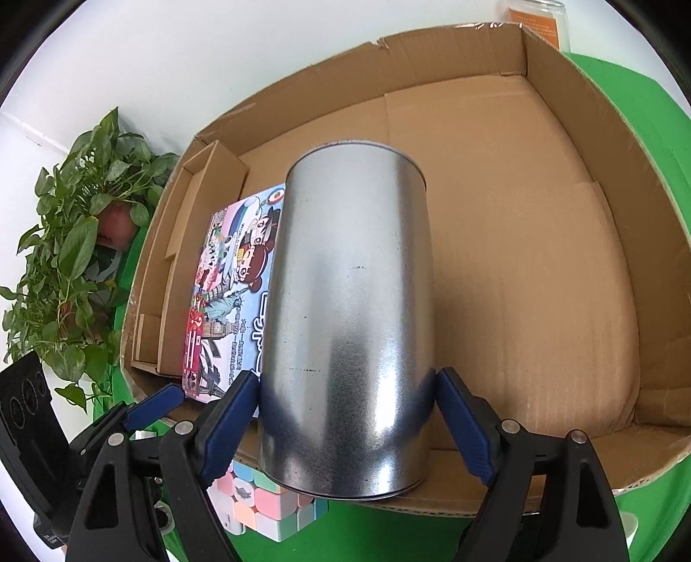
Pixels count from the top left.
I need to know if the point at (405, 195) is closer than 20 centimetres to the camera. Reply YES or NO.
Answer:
YES
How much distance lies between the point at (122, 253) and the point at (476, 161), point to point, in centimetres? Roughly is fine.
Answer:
85 centimetres
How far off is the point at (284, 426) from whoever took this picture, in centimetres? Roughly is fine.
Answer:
9 centimetres
